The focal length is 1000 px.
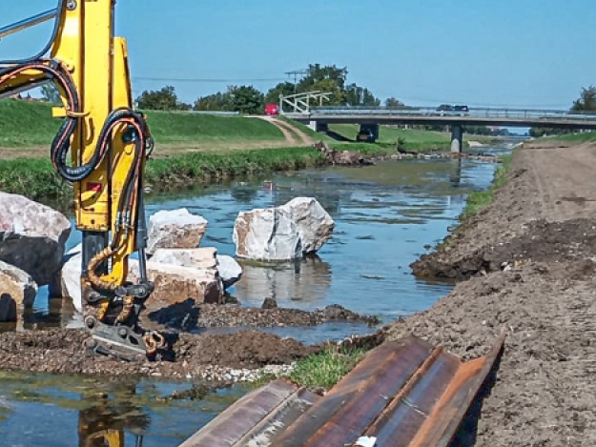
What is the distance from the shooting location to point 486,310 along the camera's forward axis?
1160 centimetres

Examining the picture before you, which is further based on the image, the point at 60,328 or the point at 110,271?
the point at 60,328

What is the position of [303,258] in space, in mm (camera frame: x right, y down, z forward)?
(110, 709, 20054)

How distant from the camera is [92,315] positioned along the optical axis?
10792 mm

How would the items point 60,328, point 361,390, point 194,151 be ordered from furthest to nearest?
point 194,151
point 60,328
point 361,390

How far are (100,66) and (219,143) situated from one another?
58462 mm

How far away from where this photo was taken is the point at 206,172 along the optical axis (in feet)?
151

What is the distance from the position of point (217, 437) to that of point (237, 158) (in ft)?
154

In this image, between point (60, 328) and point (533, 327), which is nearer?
point (533, 327)

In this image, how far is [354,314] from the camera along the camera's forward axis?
46.1 ft

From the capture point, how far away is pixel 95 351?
10.7 metres

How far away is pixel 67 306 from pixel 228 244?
7.81 m

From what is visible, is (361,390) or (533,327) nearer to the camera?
(361,390)

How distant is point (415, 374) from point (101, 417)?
2.91m

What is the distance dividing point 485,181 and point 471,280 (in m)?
38.7

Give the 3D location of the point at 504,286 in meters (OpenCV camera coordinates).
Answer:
(2.77, 0.85, 13.57)

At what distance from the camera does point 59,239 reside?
15373mm

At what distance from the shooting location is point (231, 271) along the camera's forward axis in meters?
15.6

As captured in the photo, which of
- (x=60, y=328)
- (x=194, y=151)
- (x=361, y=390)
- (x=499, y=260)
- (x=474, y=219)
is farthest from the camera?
(x=194, y=151)

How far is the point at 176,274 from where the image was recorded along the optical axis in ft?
45.5

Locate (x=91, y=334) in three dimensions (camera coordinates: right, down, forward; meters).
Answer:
(-2.25, 1.20, 10.74)

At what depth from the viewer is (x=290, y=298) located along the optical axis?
15.6 m

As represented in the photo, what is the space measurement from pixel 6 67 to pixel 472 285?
7.19 metres
